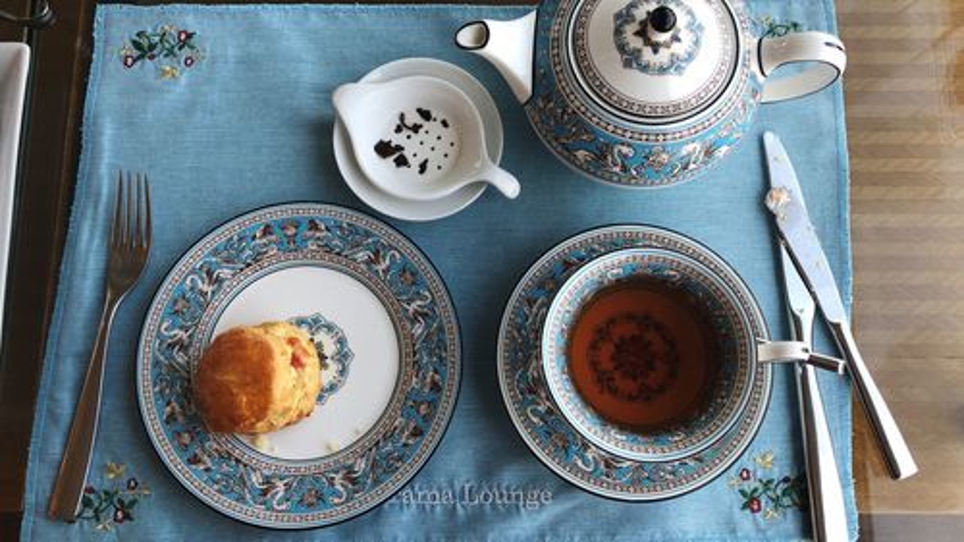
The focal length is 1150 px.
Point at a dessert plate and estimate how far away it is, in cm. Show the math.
Position in the image: (353, 344)
Endpoints: (234, 517), (373, 220)
Apparent size = √((373 - 234)² + (517 - 220)²) = 328 px
Physical size ≈ 16.3 cm
Distance = focal length × physical size / apparent size = 1150 × 16.3 / 328 = 57.1 cm
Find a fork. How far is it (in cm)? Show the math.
Position in the image: (93, 382)
Endpoints: (62, 517), (139, 174)
Apparent size = √((139 - 62)² + (517 - 174)²) = 352 px
Physical size ≈ 17.9 cm
Distance = focal length × physical size / apparent size = 1150 × 17.9 / 352 = 58.5 cm
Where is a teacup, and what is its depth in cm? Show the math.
Position in the image: (648, 353)
Endpoints: (560, 290), (737, 417)
Apparent size = √((737 - 560)² + (417 - 290)²) = 218 px
Physical size ≈ 10.6 cm
Distance = focal length × physical size / apparent size = 1150 × 10.6 / 218 = 55.9 cm
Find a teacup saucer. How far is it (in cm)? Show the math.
Position in the image: (548, 411)
Endpoints: (542, 257), (683, 492)
Apparent size = √((683 - 542)² + (492 - 257)²) = 274 px
Physical size ≈ 13.1 cm
Distance = focal length × physical size / apparent size = 1150 × 13.1 / 274 = 55.0 cm
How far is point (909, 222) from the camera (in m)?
0.613
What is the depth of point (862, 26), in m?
0.628
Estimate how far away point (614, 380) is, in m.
0.565
